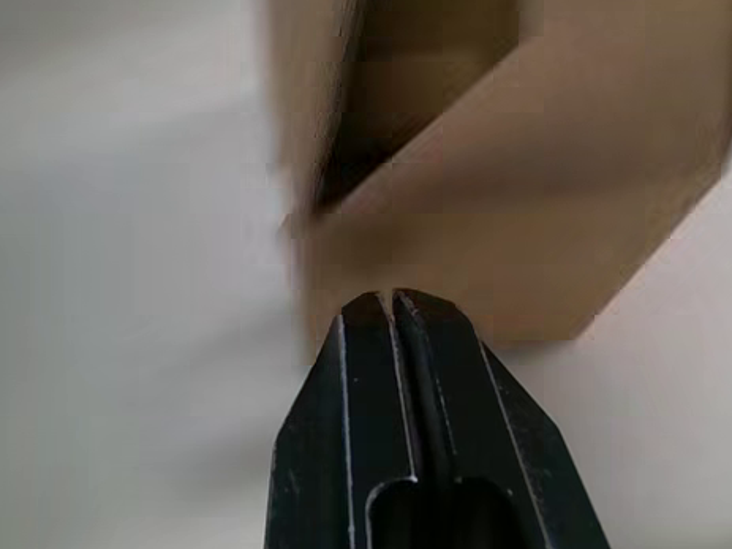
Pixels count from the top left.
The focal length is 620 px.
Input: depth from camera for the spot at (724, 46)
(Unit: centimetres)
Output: Depth: 9.0 cm.
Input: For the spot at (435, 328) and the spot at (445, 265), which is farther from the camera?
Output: The spot at (445, 265) is deeper.
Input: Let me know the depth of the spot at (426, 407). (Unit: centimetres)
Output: Roughly 6.7 cm from the viewpoint.
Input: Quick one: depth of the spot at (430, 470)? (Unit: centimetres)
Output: Depth: 6.3 cm.
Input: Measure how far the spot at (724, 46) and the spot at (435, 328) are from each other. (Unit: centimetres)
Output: I'd say 5.9 cm.
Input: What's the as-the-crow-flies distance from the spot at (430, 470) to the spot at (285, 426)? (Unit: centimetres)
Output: approx 1.6 cm
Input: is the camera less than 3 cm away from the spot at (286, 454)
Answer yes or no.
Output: No.
